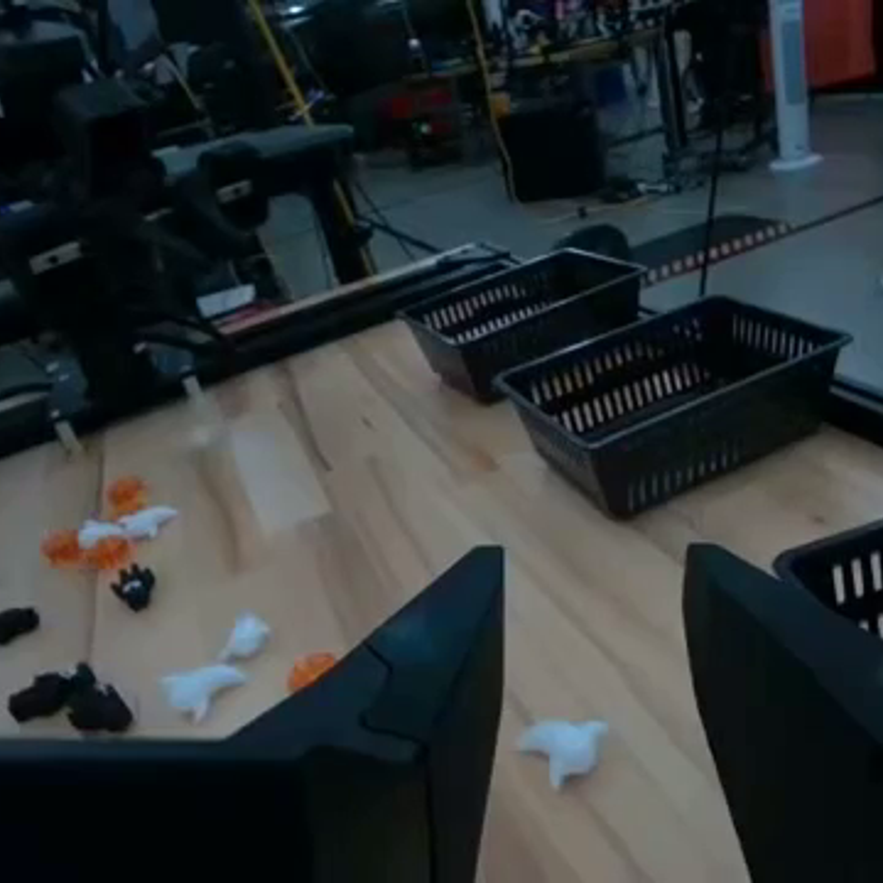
Tell me the distance from the viewpoint to the white ghost at x=562, y=739. Use inches.
11.0 inches.
Tell me the distance from the viewpoint to the black bin at x=643, y=440. Use inches.
14.3 inches.
what sideways move puts the gripper in line with the black bin at x=643, y=440, in inches?
Right: 1.8 inches.
I'd like to know the vertical offset, gripper frame, from my fingers' line to the white ghost at x=562, y=739. Use inches.
Down: 5.5 inches.
